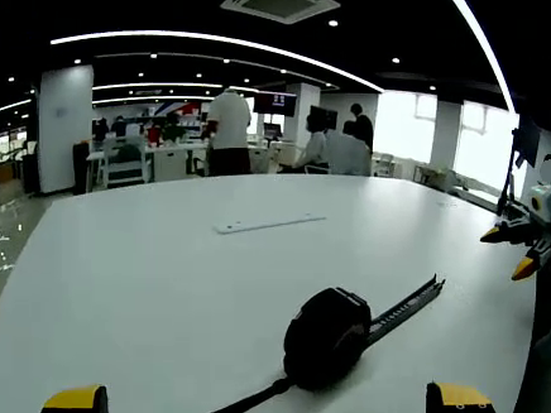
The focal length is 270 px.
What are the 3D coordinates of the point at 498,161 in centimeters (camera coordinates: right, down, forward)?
(410.6, -111.4, 370.5)

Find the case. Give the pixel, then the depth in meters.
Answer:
(325, 336), 0.200 meters

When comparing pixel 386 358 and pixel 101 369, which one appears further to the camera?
pixel 386 358

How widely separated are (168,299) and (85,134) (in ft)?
18.504

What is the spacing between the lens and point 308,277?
417 mm

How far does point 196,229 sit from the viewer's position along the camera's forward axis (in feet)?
1.881

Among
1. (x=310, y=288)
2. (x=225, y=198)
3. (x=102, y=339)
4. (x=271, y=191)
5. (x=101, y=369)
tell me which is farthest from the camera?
(x=271, y=191)

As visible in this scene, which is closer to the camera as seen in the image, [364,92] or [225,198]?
[225,198]

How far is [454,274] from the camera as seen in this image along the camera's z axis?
47.3 cm

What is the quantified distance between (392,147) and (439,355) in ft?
20.724

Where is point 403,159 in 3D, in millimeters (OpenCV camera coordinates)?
(2693, -1097, 5223)

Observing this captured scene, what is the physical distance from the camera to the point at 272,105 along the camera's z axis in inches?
162.86

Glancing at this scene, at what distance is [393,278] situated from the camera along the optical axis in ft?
1.432

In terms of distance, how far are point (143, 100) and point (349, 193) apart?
6692 mm

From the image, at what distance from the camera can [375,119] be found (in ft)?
19.994

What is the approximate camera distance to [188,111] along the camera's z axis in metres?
6.003

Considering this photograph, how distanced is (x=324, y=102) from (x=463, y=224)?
7051 millimetres

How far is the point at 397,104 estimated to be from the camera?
5581 mm
